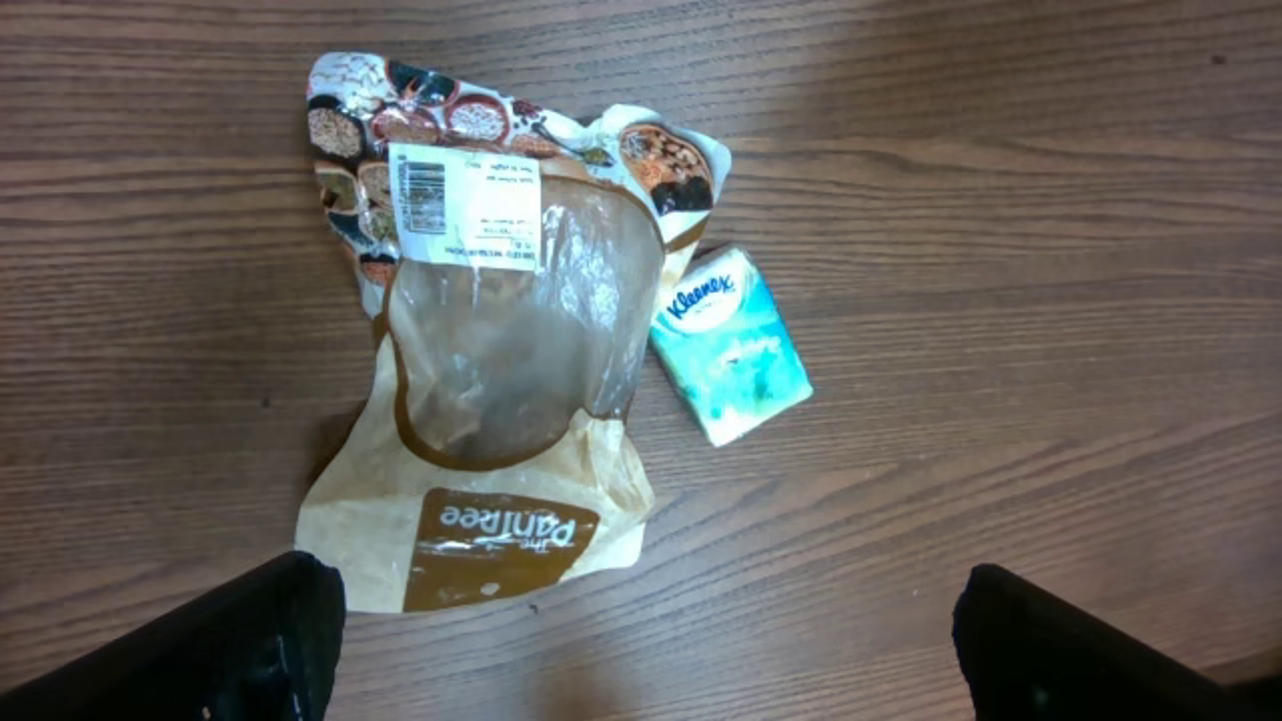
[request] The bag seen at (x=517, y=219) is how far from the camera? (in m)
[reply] 0.22 m
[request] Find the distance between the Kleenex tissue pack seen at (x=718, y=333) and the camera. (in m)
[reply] 0.27 m
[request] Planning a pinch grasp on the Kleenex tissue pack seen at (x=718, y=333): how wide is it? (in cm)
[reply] 5 cm
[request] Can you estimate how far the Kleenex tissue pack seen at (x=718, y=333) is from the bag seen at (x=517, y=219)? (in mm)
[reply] 98 mm
